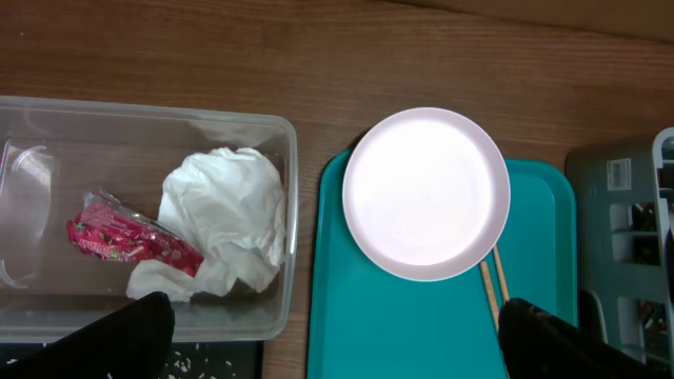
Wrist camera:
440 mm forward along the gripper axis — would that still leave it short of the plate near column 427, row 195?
No
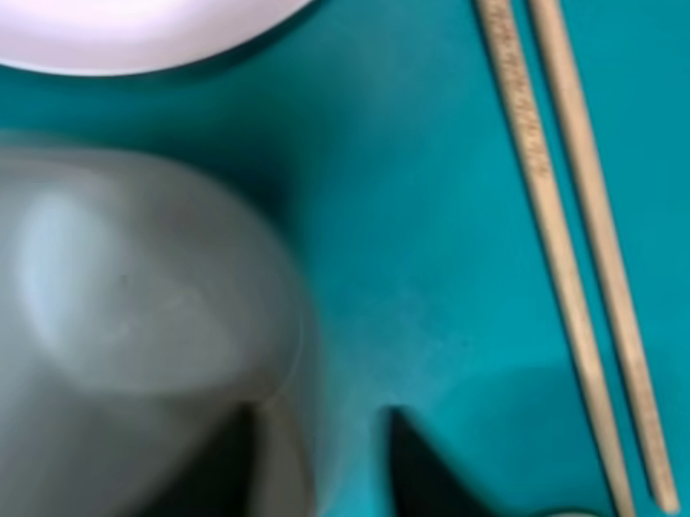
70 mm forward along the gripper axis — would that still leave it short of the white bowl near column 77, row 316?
No
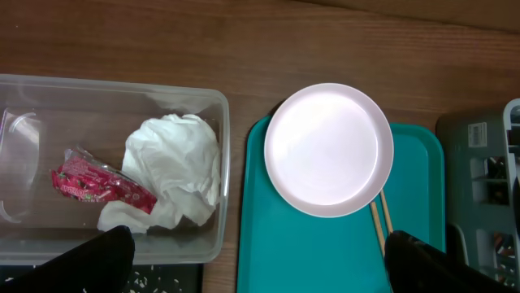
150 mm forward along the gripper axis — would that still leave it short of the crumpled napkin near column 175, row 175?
Yes
